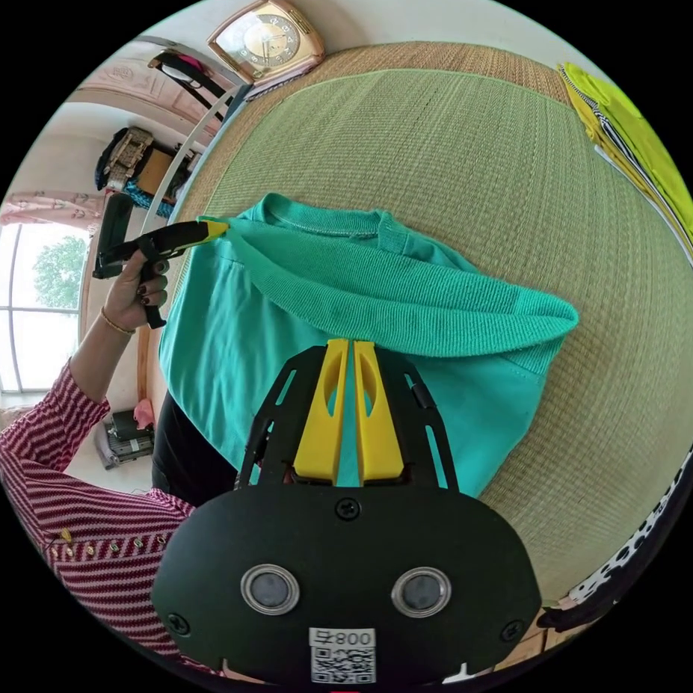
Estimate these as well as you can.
Is the camera more than 400mm away from the surface at (362, 170)?
Answer: No
Farther one, the surface at (327, 210) or the surface at (470, 311)?
Answer: The surface at (327, 210)
What's the z-distance of the surface at (214, 290) from the camera (millimeters)?
Answer: 299mm
